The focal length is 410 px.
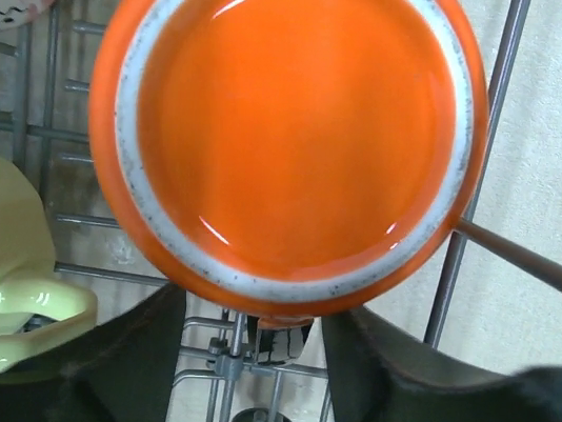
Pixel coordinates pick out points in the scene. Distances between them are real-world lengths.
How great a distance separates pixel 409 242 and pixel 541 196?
0.558 feet

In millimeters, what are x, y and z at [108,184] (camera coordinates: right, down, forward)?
(-34, -5, 80)

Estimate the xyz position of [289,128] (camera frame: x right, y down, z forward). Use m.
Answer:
(0.002, -0.017, 0.088)

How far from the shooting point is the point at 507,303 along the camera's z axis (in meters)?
0.227

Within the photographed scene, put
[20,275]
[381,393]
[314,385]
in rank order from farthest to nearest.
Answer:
[314,385] > [20,275] > [381,393]

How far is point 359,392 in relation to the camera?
0.088 metres

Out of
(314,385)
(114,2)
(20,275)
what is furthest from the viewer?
(314,385)

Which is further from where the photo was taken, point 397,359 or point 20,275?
point 20,275

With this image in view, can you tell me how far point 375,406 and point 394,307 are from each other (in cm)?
15.9

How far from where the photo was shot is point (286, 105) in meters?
0.087

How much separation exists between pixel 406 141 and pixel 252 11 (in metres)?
0.042

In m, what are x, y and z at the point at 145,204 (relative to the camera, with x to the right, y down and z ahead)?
(-0.027, -0.001, 0.081)

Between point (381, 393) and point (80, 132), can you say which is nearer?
point (381, 393)

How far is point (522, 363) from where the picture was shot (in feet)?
0.769

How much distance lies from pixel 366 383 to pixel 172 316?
0.219 feet

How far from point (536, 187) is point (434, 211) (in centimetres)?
16.5

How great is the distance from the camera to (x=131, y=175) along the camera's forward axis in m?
0.080

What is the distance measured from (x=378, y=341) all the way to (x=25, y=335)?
0.097m

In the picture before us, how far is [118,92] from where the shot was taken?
0.078 meters

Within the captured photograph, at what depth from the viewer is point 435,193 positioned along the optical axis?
0.085 meters

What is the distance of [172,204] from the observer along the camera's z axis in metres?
0.084

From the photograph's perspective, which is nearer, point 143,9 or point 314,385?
point 143,9

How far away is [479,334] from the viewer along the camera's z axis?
0.755ft
